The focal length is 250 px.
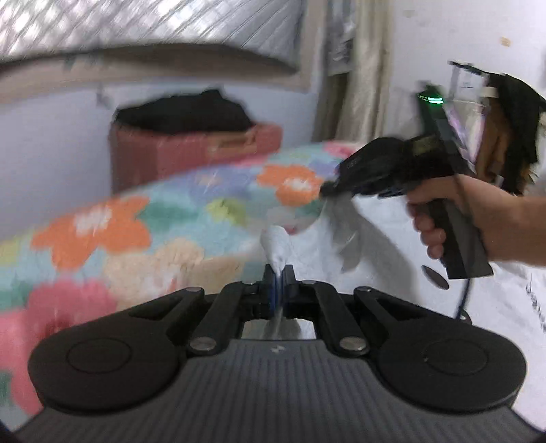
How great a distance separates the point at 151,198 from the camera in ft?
1.198

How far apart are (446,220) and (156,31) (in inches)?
29.30

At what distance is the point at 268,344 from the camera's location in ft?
0.198

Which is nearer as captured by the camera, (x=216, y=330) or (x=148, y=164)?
(x=216, y=330)

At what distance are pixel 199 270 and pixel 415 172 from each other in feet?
0.778

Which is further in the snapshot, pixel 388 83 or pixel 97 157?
pixel 388 83

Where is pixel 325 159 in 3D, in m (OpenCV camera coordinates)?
(0.128, -0.145, 0.634)

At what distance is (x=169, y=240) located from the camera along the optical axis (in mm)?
298

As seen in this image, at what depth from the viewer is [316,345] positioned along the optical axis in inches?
2.37

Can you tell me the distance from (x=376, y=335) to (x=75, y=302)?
0.862 ft

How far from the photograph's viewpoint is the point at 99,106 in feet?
1.650

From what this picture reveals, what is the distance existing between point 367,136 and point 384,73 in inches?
14.30

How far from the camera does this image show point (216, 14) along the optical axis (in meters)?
0.552

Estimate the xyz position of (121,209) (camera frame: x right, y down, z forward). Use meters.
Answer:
(-0.228, -0.010, 0.330)

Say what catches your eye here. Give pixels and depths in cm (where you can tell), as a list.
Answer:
- flowered bedspread (154, 222): 32.1 cm
- white garment (392, 245)
- pink box (191, 150): 50.3 cm
- beige curtain (361, 68): 113.8 cm

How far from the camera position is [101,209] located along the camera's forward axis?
31.9cm

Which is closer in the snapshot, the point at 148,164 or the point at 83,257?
the point at 83,257

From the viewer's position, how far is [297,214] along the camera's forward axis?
0.390m
